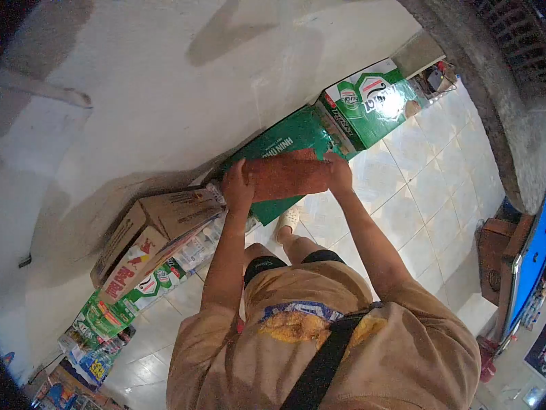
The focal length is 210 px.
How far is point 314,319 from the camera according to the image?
0.265 meters

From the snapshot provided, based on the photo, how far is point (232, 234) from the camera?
459 mm

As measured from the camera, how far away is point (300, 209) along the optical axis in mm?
1278

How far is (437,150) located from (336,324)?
5.632 feet

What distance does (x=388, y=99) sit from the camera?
59.0 centimetres

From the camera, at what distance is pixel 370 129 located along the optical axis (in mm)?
607

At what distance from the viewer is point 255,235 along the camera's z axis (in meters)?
1.308

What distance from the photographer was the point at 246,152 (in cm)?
64.5

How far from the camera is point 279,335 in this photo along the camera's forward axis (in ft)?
0.750

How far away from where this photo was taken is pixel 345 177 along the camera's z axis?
51.2cm

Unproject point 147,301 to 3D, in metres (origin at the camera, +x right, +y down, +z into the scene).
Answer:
(-0.621, 0.464, 0.805)

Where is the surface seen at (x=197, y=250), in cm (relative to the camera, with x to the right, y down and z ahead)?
(-28.6, 16.9, 74.4)

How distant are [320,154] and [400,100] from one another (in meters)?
0.381

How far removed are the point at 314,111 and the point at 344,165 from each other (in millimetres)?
292

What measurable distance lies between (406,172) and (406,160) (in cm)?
9.6

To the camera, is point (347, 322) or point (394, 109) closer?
point (347, 322)

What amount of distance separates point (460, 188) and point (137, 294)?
2.440 metres

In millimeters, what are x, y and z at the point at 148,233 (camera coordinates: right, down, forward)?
(-214, 48, 311)

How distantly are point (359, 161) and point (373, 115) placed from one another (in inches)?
29.97
